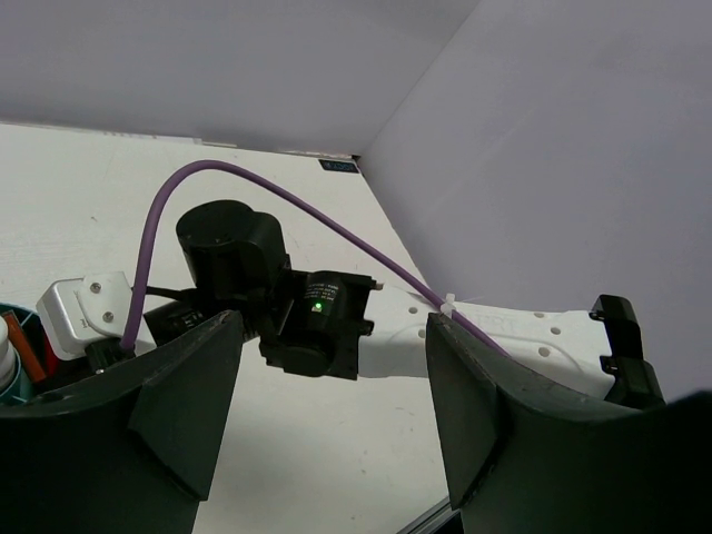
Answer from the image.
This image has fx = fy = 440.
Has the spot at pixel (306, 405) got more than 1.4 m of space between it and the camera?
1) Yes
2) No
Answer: 2
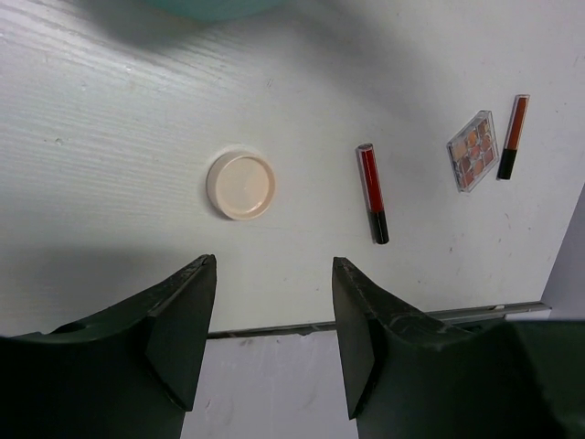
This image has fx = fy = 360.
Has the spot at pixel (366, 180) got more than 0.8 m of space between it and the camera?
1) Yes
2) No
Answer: 2
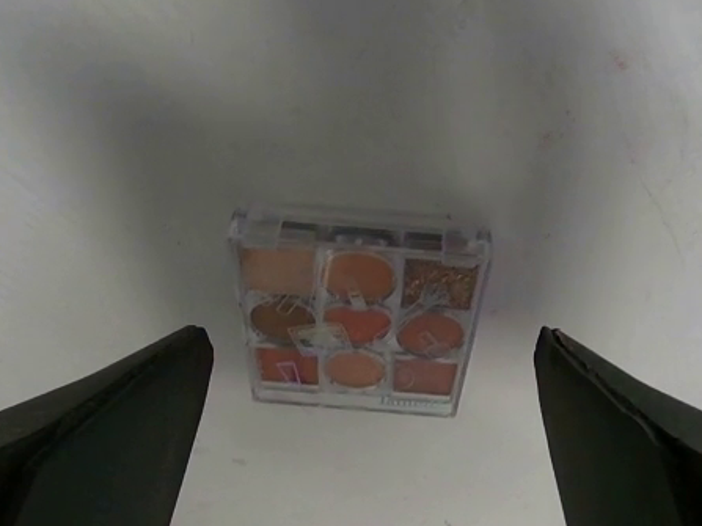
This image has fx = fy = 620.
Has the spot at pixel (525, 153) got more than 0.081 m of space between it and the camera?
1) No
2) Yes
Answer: 2
